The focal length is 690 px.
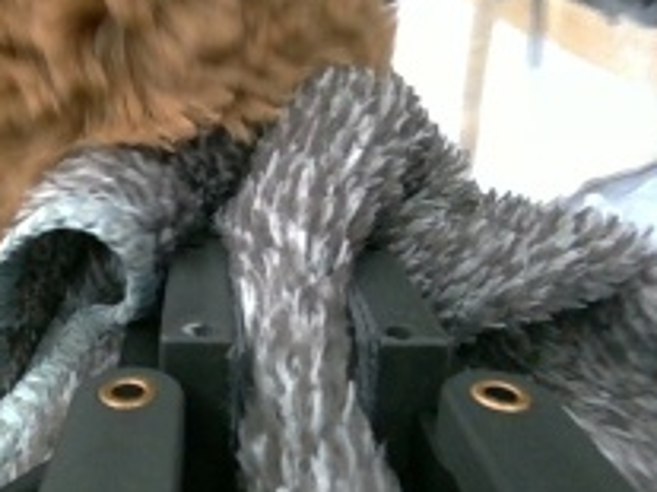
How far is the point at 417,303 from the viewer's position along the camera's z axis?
8.4 cm

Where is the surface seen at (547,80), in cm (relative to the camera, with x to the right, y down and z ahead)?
(15.0, -11.6, 51.3)

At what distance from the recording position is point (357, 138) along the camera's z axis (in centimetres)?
9.9

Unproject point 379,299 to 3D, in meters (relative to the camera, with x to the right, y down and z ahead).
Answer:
(0.006, 0.006, 0.084)

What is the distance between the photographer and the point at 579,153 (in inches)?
17.59

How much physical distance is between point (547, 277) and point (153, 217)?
0.177 ft

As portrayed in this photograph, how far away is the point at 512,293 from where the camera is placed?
0.100 metres

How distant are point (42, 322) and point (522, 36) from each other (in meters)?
0.538

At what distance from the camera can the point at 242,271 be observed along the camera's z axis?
87 mm

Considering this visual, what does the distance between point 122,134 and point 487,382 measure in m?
0.058

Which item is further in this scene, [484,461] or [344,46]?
[344,46]

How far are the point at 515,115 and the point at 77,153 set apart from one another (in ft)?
1.408

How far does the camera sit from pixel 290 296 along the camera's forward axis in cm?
8.4

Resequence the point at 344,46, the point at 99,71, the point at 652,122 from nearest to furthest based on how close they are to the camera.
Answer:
the point at 99,71, the point at 344,46, the point at 652,122

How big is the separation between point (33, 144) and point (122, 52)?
0.061 ft

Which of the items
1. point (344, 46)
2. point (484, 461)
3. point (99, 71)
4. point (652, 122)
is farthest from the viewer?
point (652, 122)

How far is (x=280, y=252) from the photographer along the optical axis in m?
0.088

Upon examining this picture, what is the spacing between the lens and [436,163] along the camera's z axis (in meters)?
0.114

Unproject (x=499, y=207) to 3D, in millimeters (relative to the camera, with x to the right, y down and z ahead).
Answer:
(25, -6, 108)

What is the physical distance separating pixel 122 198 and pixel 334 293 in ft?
0.097

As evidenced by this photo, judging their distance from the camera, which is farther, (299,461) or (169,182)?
(169,182)

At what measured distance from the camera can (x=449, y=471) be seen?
7.1 cm
